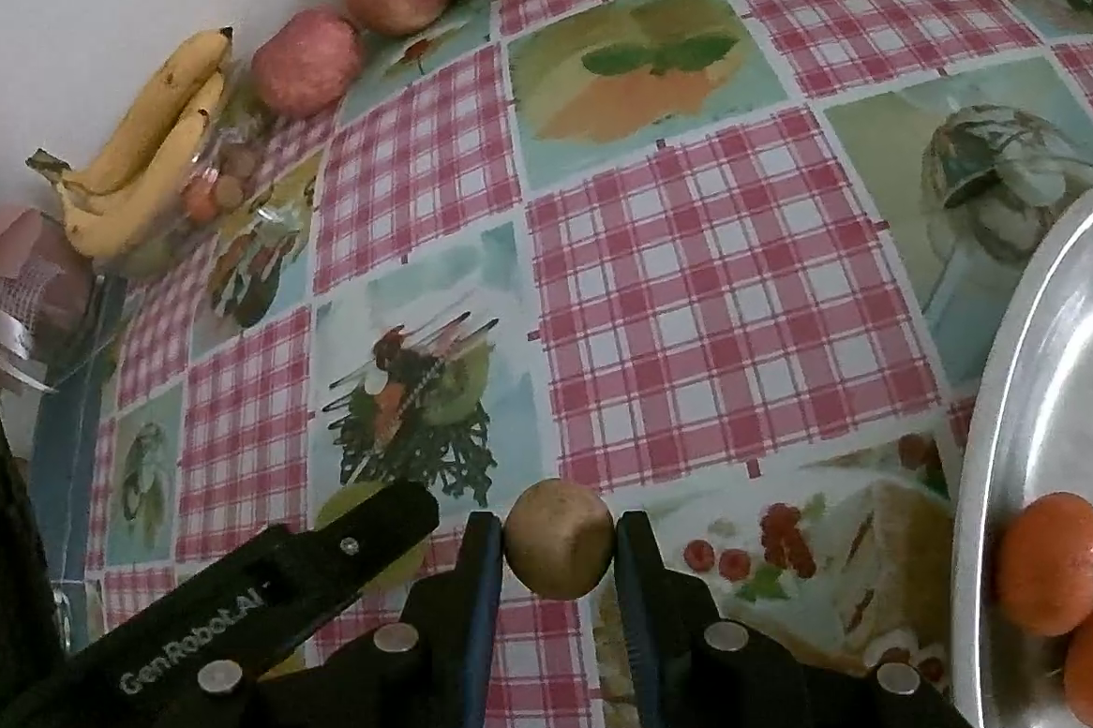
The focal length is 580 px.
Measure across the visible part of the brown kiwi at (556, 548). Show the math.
Actual size ≈ 2.5 cm
Opposite edges: (551, 598), (564, 479)
Size in pixels = √((564 - 551)² + (598 - 479)²) = 120 px
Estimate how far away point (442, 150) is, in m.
0.260
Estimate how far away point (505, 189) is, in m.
0.235
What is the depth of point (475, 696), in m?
0.069
